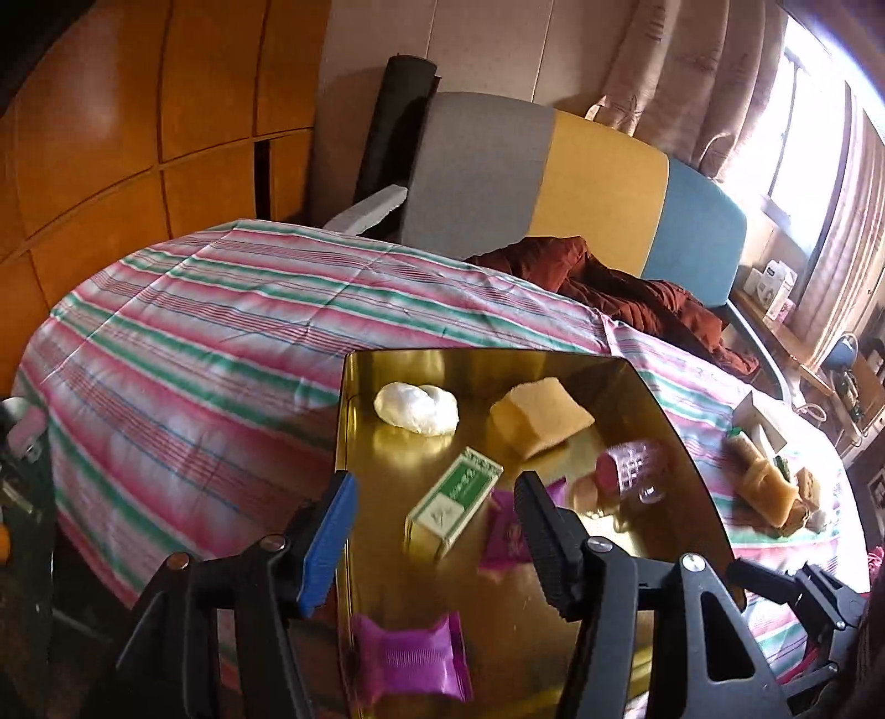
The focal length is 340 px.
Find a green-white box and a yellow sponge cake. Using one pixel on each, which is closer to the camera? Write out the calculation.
Green-white box: at (454, 499), depth: about 20.3 cm
Yellow sponge cake: at (539, 416), depth: about 26.1 cm
Comparison: 20.3 < 26.1
Closer: green-white box
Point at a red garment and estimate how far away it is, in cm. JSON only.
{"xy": [636, 288], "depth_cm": 56.2}
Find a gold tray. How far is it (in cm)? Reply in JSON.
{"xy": [680, 459], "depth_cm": 23.2}
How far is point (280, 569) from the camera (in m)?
0.07
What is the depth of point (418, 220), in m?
0.94
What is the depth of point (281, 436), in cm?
25.4
